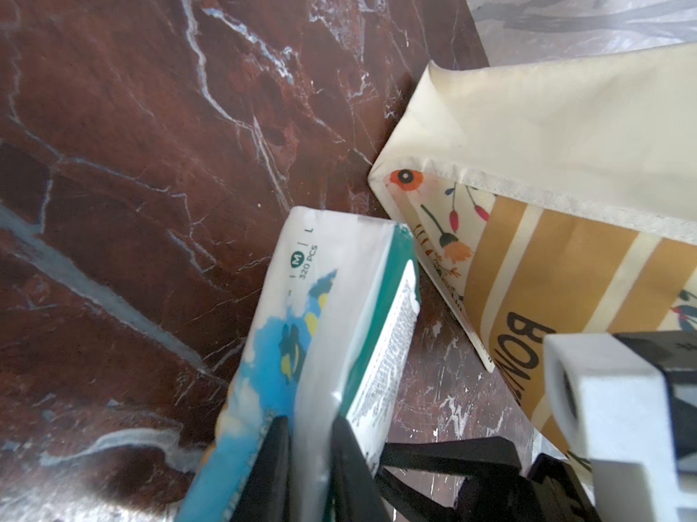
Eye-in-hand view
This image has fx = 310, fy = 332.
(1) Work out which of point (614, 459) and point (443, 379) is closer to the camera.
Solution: Point (614, 459).
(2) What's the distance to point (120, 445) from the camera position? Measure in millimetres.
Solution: 109 mm.
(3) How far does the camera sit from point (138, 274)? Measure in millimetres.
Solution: 114 mm.
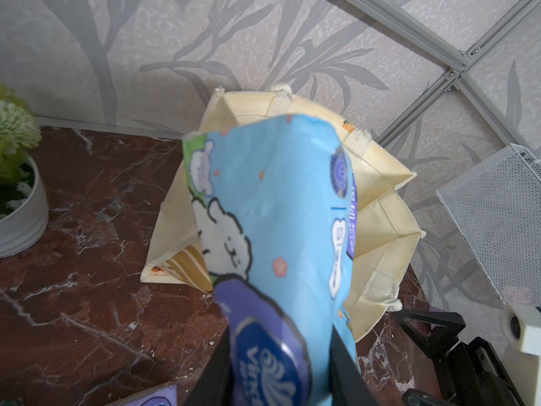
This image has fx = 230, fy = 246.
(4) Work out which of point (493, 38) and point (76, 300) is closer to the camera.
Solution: Point (76, 300).
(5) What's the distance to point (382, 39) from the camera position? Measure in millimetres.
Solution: 499 mm.
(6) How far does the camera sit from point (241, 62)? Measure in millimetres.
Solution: 478 mm.
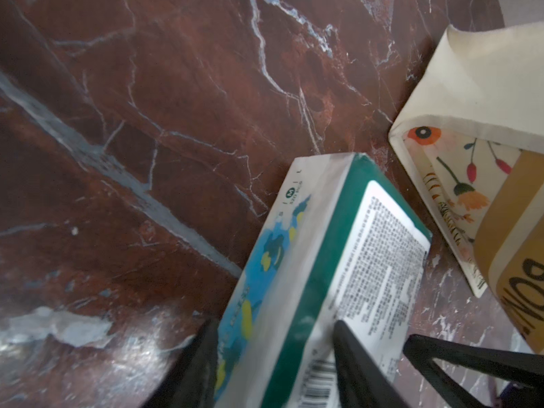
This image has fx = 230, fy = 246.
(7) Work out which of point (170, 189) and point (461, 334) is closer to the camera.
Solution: Point (170, 189).
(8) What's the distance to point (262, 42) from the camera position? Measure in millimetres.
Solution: 127 mm.
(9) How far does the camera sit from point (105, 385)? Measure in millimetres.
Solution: 100 mm.
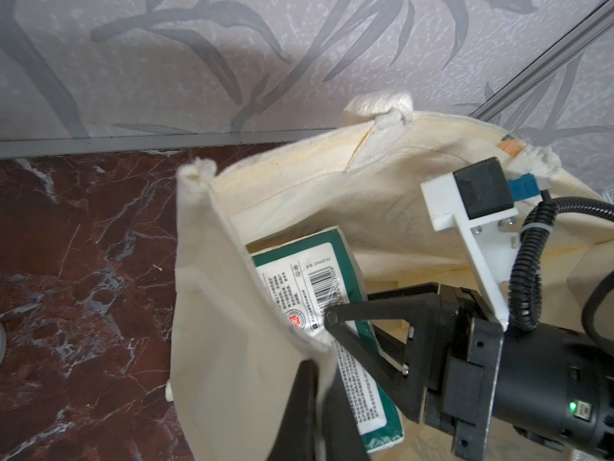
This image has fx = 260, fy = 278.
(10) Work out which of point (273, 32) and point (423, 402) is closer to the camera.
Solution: Point (423, 402).
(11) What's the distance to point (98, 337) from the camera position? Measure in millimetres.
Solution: 302 mm.
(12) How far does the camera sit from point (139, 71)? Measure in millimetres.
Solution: 315 mm.
